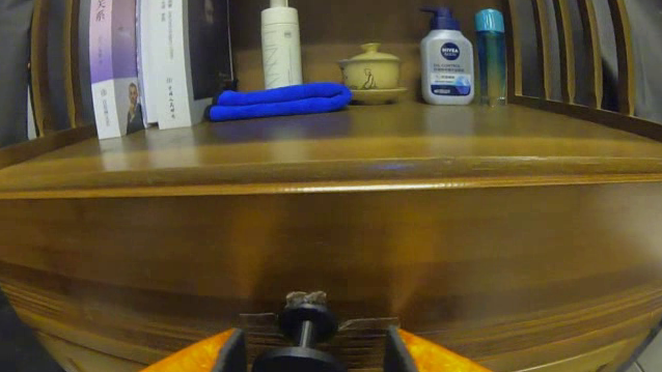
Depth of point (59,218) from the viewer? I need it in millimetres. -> 140 mm
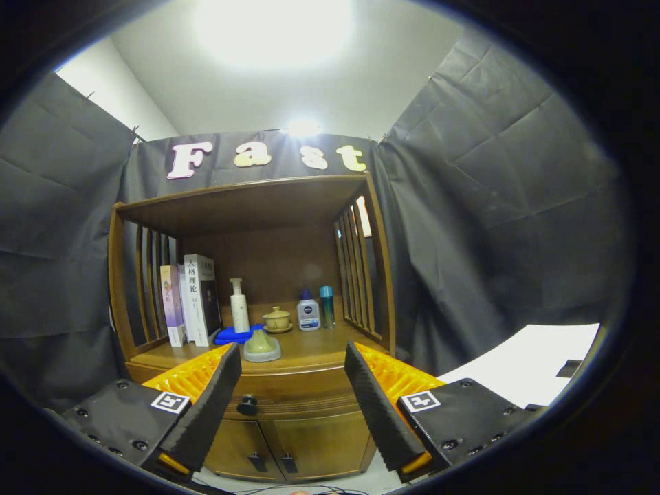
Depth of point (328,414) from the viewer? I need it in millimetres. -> 306 mm
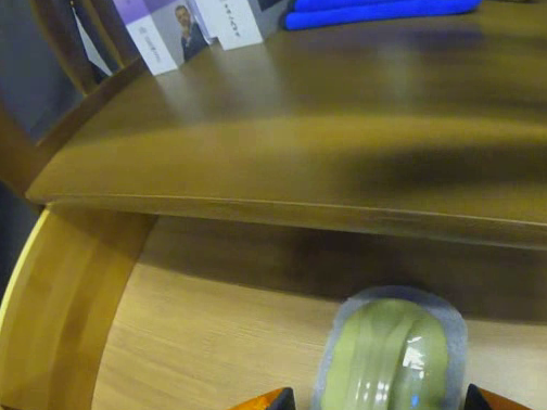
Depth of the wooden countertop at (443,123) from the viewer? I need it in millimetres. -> 114 mm
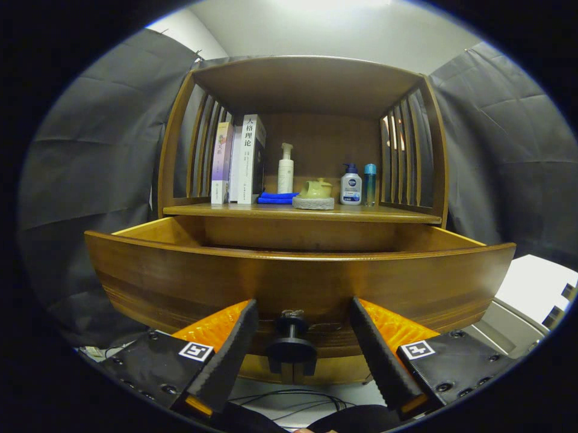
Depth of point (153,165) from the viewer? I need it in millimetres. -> 791 mm
